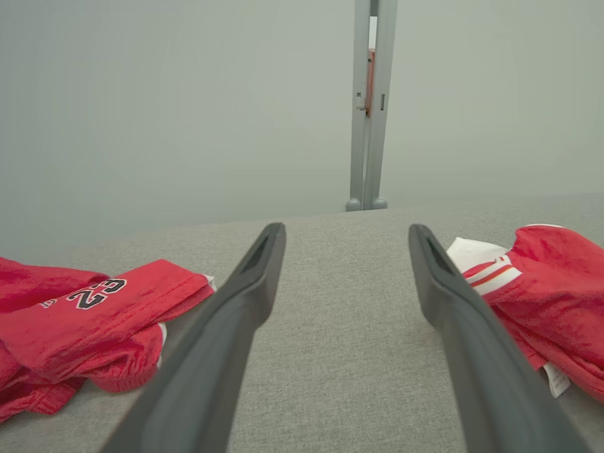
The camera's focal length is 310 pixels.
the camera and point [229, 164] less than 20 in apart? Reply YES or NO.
NO
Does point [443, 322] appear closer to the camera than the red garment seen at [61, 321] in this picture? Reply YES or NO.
YES
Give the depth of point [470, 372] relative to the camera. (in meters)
Looks like 0.059 m.
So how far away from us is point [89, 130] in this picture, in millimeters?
The camera is 665 mm from point [89, 130].
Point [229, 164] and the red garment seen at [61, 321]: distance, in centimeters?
I'd say 53.2 cm.
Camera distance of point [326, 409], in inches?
8.8 in from the camera.
